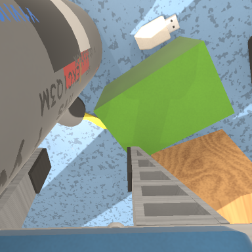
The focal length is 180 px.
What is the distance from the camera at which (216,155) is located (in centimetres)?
12.7

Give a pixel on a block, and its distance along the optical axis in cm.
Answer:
[165,98], 8.9 cm

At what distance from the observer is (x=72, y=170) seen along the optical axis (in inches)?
6.77

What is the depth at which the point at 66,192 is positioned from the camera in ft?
0.61

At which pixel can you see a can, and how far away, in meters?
[14,88], 0.030 meters

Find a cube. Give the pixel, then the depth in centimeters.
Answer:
(222, 178), 11.0 centimeters

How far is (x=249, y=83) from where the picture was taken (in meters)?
0.13

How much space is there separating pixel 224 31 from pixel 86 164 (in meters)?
0.15

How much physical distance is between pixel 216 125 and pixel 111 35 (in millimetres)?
103

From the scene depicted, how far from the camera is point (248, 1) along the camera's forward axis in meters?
0.11

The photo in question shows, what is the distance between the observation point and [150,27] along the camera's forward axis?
0.11m

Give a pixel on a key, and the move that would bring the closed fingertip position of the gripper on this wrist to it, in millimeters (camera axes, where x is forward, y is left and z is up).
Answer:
[78,115], offset (41, 16, 25)

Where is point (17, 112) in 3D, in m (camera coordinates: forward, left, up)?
(0.031, 0.018, 0.002)

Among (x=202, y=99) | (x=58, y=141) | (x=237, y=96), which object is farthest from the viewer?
(x=58, y=141)

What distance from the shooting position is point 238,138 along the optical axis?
15.1cm

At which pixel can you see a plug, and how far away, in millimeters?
(156, 32), 111 millimeters

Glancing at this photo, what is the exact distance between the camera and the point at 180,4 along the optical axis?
4.29 inches

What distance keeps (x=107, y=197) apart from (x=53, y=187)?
55 mm

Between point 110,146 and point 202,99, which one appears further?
point 110,146

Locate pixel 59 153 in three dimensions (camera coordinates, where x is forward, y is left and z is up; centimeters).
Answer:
(16.3, 5.9, -2.4)

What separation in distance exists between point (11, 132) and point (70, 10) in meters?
0.07
